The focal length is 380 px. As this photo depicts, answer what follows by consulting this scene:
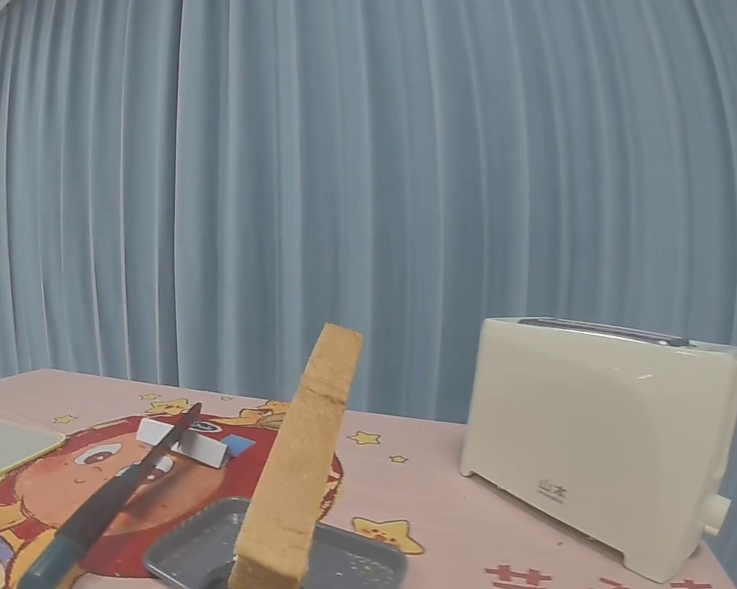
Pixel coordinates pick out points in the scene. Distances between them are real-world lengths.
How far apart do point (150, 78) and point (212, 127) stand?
36.8cm

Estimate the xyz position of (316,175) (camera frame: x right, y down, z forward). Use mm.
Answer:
(-132, -333, 1071)

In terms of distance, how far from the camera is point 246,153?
44.35 inches

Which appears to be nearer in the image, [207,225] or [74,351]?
[207,225]

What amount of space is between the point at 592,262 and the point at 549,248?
11.2 cm

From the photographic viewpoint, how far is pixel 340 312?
1.07m

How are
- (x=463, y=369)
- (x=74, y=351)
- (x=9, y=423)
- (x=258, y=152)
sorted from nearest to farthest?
1. (x=9, y=423)
2. (x=463, y=369)
3. (x=258, y=152)
4. (x=74, y=351)

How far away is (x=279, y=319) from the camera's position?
1.14m

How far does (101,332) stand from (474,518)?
1.51m

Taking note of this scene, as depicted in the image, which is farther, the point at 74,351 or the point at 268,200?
the point at 74,351

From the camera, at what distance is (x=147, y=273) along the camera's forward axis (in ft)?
3.94

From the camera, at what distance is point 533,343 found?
0.32 meters

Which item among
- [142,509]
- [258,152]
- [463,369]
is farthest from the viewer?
[258,152]

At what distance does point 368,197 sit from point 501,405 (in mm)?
779

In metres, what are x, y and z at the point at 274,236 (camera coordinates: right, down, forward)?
(-0.279, -0.183, 1.159)

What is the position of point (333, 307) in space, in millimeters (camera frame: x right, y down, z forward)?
(-96, 34, 1070)

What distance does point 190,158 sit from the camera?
1.14m

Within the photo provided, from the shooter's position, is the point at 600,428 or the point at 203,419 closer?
the point at 600,428

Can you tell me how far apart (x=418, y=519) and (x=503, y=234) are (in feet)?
2.71

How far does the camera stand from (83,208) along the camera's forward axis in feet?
4.28

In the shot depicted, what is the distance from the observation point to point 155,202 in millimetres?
1168

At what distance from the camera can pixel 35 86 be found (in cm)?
137.9

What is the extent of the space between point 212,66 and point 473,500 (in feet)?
4.60
